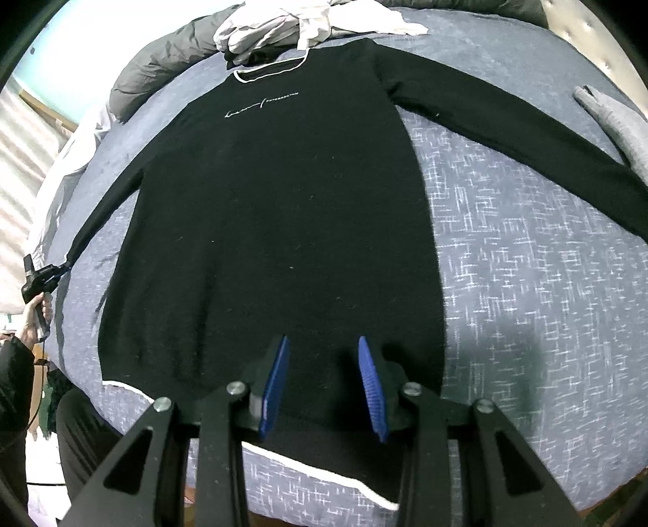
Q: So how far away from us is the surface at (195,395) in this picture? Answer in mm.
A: 181 mm
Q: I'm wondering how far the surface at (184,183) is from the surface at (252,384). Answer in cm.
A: 31.4 cm
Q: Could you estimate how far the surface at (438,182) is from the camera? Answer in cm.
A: 19.5 cm
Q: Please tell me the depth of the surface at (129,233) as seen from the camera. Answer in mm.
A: 283 mm
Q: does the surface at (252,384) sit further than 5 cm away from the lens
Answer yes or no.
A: Yes
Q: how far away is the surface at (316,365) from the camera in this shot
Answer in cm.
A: 16.6 cm
